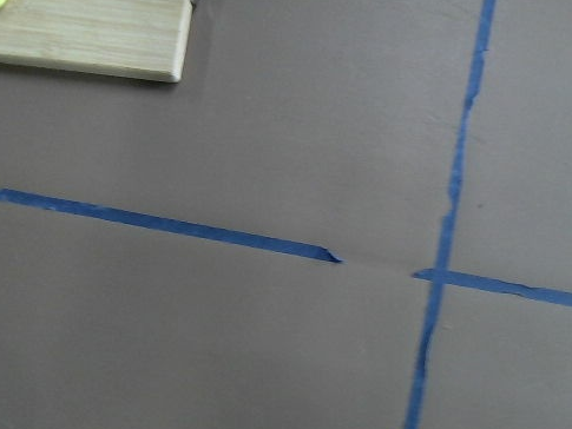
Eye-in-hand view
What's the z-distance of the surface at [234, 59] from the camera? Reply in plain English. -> In this image, the depth of the surface at [234, 59] is roughly 43 centimeters.
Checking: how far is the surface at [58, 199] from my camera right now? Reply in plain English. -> From where the picture was taken, the surface at [58, 199] is about 42 centimeters away.
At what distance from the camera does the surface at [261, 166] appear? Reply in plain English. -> Measured from the camera, the surface at [261, 166] is 42 centimeters away.
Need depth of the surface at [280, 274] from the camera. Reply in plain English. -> Seen from the camera, the surface at [280, 274] lies at a depth of 41 centimeters.
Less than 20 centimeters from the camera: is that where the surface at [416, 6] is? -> No
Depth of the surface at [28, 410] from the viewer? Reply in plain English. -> The surface at [28, 410] is at a depth of 40 centimeters.
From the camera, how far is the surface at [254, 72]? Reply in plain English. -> The surface at [254, 72] sits 43 centimeters from the camera.
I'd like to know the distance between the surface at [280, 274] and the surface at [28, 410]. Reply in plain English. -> Measured point to point, the surface at [280, 274] and the surface at [28, 410] are 21 centimeters apart.
